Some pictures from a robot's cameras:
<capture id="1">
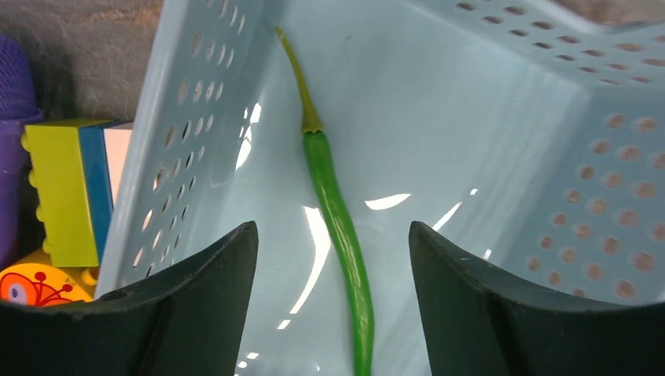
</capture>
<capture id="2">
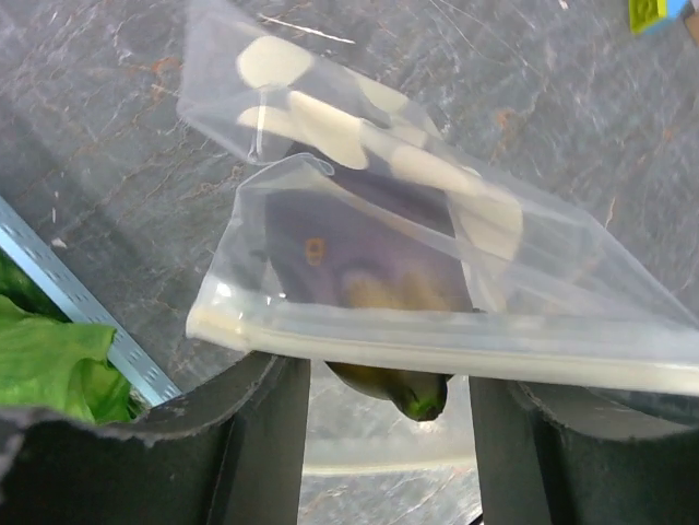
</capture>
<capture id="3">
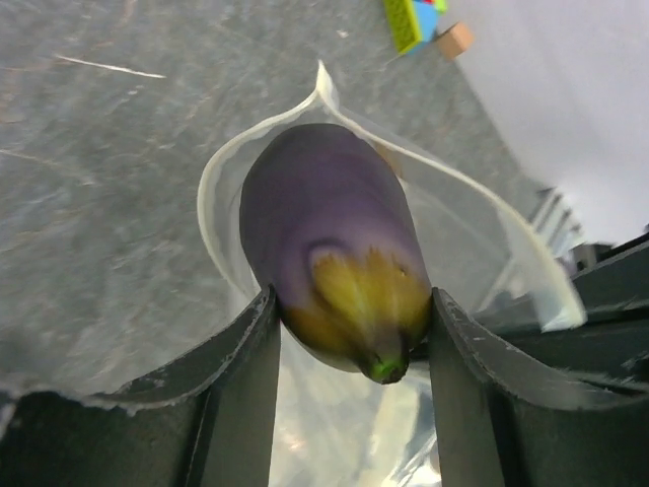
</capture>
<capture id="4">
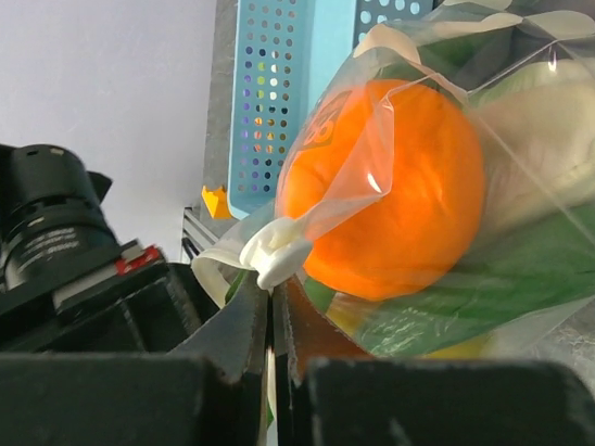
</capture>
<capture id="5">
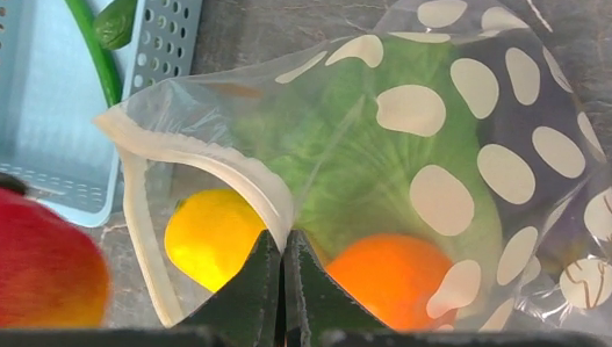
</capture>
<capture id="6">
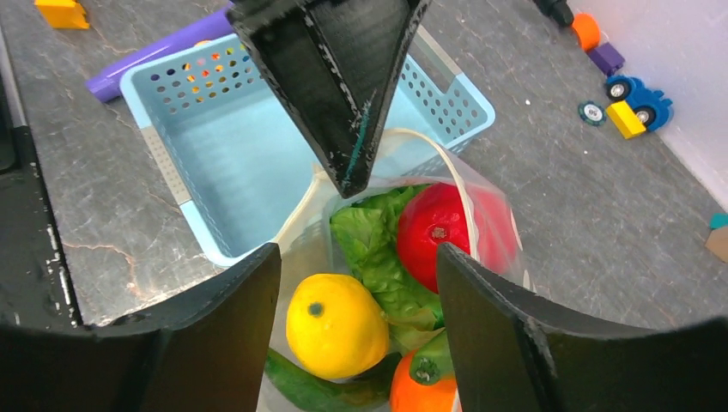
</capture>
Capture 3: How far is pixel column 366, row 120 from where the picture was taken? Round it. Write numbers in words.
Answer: Forty-six centimetres.
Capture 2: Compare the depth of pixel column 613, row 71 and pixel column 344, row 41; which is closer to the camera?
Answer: Pixel column 344, row 41.
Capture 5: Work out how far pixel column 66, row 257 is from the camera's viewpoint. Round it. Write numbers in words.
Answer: Fourteen centimetres.
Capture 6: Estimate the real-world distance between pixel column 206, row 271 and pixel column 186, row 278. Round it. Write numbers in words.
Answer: Two centimetres.
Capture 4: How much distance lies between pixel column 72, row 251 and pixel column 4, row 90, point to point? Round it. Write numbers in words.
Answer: Sixty-five centimetres.
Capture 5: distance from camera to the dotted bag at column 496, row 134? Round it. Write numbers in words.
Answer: Twenty-three centimetres.
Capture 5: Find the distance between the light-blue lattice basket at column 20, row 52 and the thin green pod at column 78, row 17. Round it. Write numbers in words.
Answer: Nine centimetres.
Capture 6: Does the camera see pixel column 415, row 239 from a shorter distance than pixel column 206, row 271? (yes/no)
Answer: Yes.
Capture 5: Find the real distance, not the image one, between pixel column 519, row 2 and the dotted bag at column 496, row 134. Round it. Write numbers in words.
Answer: Fifteen centimetres.
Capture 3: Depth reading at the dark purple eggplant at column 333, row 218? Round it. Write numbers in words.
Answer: Thirteen centimetres.
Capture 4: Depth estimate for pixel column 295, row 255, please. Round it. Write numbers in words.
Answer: Twelve centimetres.
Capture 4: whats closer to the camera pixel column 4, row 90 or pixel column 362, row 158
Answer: Pixel column 362, row 158.
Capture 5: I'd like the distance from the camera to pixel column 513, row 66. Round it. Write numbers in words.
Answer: Twenty-six centimetres.
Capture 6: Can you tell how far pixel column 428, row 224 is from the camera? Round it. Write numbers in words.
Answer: Twenty-two centimetres.
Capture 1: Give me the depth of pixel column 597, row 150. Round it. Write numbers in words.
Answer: Eighteen centimetres.
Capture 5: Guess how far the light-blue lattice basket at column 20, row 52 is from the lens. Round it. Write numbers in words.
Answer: Forty-six centimetres.
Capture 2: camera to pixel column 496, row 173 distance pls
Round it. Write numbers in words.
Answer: Thirty-seven centimetres.
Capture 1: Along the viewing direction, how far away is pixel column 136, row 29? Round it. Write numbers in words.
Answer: Sixteen centimetres.
